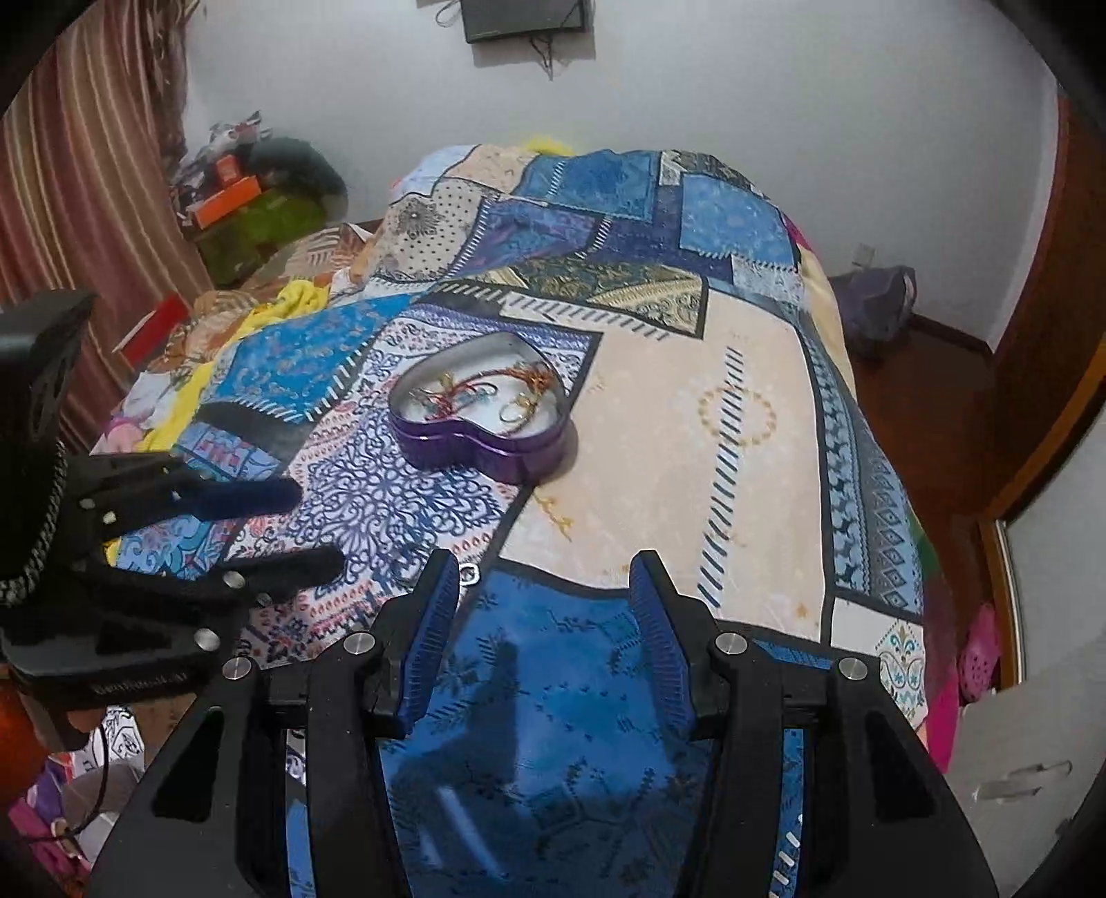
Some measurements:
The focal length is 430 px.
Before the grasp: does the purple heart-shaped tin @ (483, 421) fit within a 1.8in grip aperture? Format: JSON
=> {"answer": false}
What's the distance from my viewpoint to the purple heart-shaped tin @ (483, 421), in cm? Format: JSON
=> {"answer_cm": 23.0}
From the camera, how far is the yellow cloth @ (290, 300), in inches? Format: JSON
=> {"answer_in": 24.9}
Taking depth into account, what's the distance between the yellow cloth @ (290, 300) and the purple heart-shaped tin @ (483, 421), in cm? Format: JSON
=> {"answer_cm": 63.3}
